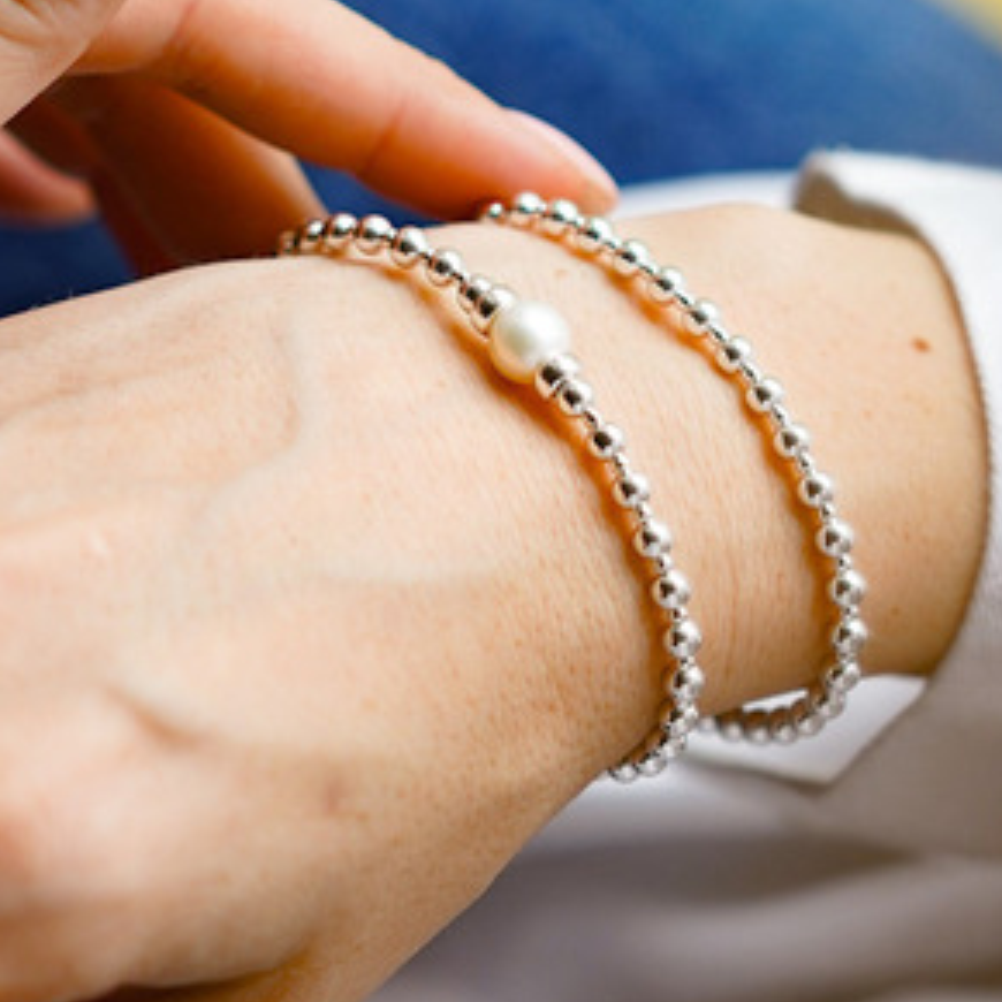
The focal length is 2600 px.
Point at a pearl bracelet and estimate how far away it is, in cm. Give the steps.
Position in the image: (575, 402)
Opposite edges: (381, 215), (706, 685)
Size in the image = √((706 − 381)² + (685 − 215)²) = 571 px
Actual size ≈ 5.5 cm
Depth = focal length × actual size / size in the image = 2600 × 5.5 / 571 = 25.0 cm
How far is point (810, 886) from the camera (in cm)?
32.5
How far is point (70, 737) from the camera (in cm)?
22.1
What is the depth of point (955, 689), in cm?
27.5
